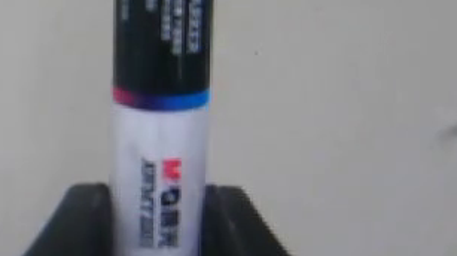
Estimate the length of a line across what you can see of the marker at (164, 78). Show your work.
Physical size ≈ 1.3 cm
Edges: (113, 77), (210, 79)
Size in pixels = sqrt((210 - 113)^2 + (79 - 77)^2) = 97 px
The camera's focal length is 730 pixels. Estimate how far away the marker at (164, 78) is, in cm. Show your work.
Depth = focal length * physical size / size in pixels = 730 * 1.3 / 97 = 9.8 cm
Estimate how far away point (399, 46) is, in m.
0.220
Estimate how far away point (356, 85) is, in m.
0.233
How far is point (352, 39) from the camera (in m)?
0.223
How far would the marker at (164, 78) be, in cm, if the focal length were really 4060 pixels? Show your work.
Depth = focal length * physical size / size in pixels = 4060 * 1.3 / 97 = 54.4 cm
